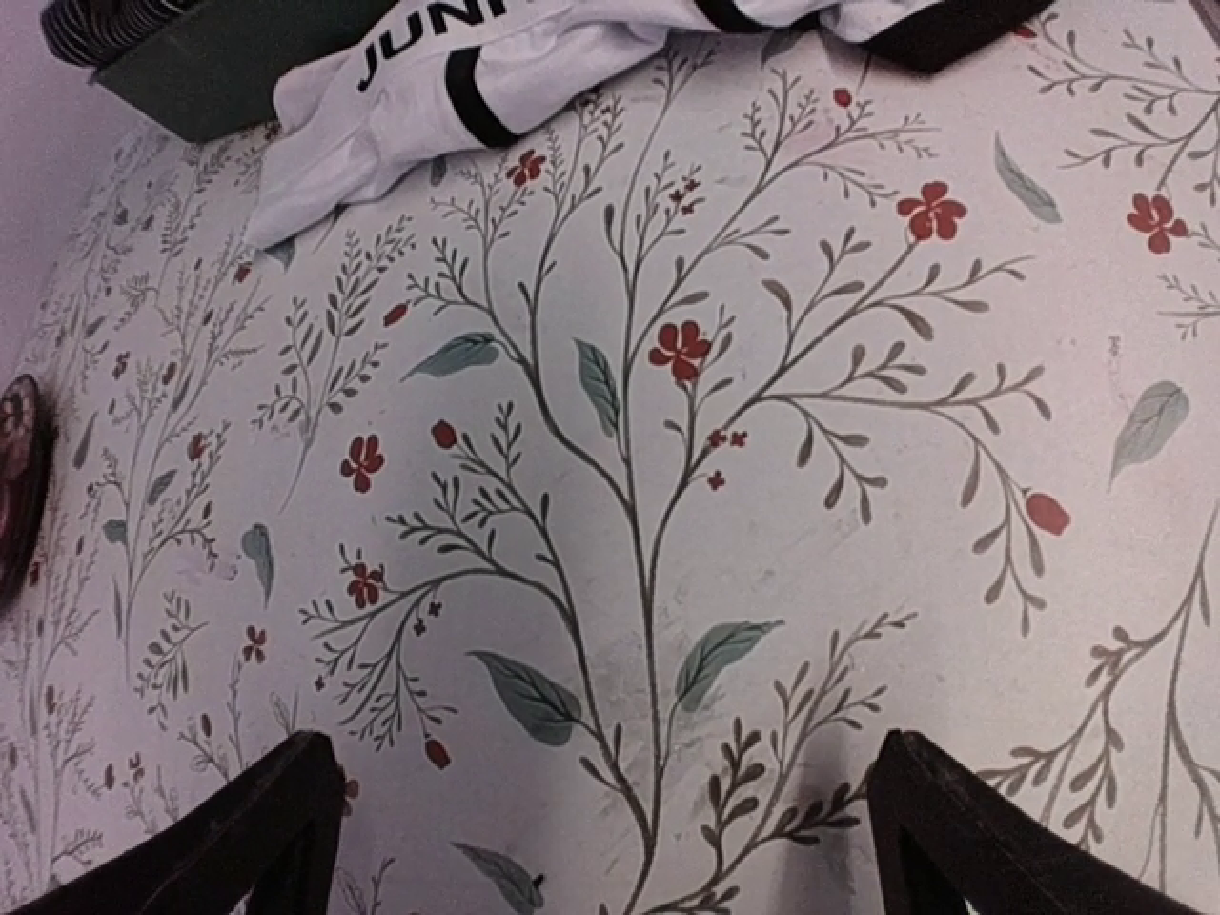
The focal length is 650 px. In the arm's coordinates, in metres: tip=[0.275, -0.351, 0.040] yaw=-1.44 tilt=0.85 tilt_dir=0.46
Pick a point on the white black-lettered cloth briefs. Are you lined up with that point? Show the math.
White black-lettered cloth briefs: at (553, 67)
Where the gripper would land, going straight down: (666, 751)
Offset right in the image ~ -0.022 m
Offset up in the image ~ 0.186 m
Image right, in the arm's axes = (cos(yaw), sin(yaw)) = (cos(-1.44), sin(-1.44)) = (0.130, -0.991)
Image up, in the arm's axes = (-sin(yaw), cos(yaw)) = (0.991, 0.130)
Move = offset right * image right + offset up * image up = -0.022 * (0.130, -0.991) + 0.186 * (0.991, 0.130) = (0.181, 0.046) m
Goal = tip + move = (0.275, -0.351) + (0.181, 0.046) = (0.456, -0.305) m
Length of the move = sqrt(0.181**2 + 0.046**2) = 0.187 m
Lined up (within 0.02 m)? 0.187 >= 0.02, so no
